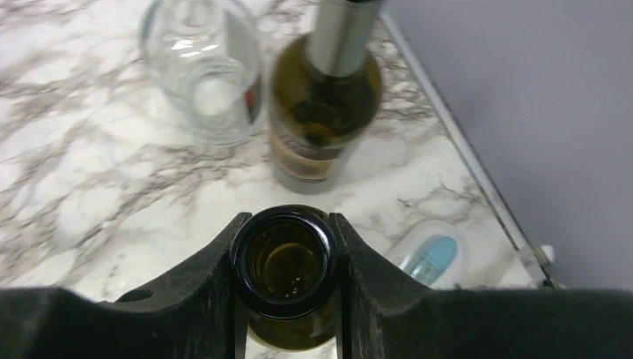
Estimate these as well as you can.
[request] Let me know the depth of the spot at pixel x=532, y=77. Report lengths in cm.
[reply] about 35.7 centimetres
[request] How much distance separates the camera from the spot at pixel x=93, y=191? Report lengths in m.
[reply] about 0.384 metres
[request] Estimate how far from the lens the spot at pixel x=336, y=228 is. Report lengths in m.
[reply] about 0.128 metres
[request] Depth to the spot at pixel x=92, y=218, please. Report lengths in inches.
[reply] about 14.9 inches
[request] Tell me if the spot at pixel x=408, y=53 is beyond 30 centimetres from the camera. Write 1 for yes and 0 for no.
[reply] 1
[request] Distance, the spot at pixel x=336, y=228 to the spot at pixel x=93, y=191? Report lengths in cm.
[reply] about 34.8 centimetres
